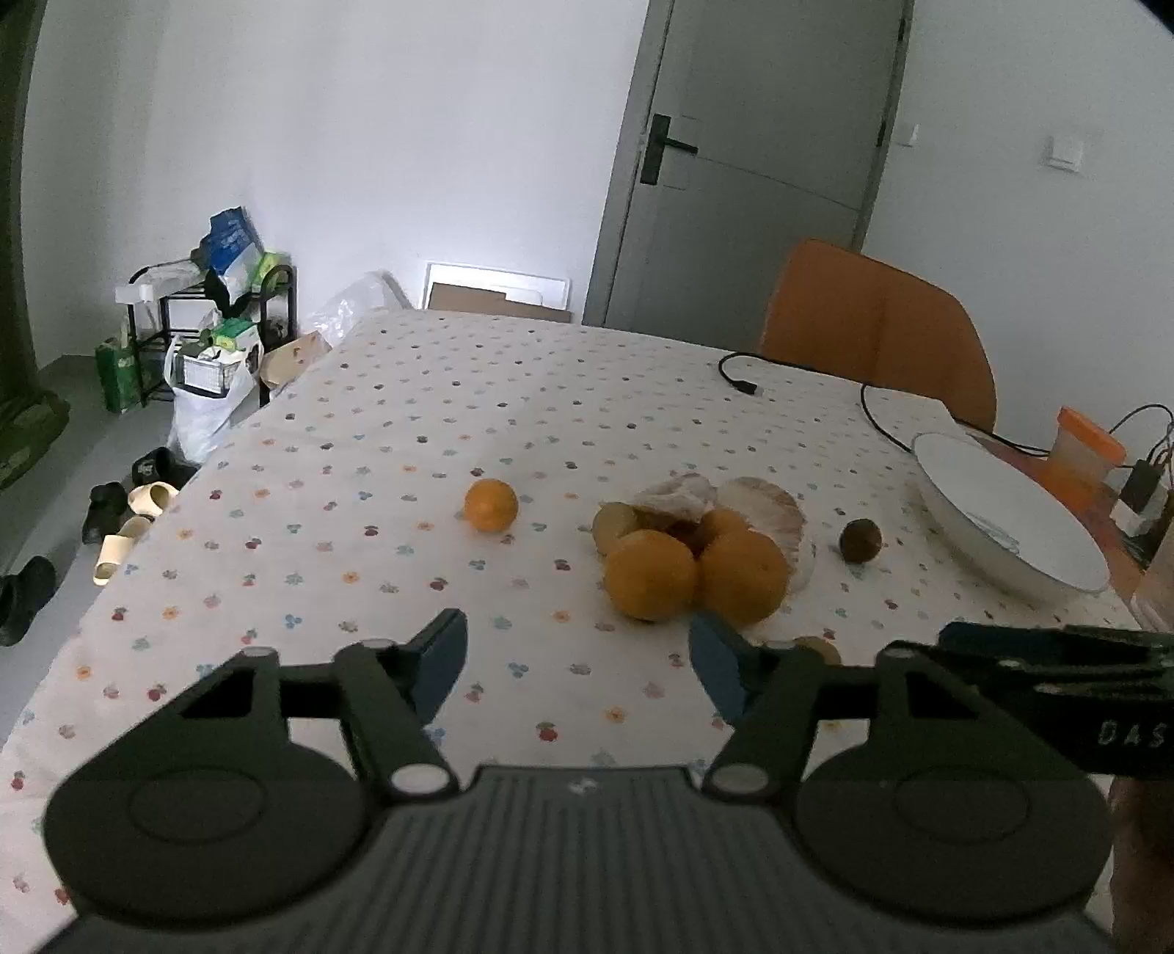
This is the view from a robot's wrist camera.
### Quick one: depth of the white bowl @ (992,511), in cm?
37.1 centimetres.

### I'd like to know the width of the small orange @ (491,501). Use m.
0.024 metres.

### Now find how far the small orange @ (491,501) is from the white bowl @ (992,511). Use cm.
41.0 centimetres.

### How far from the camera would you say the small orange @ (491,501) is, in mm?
243 millimetres.

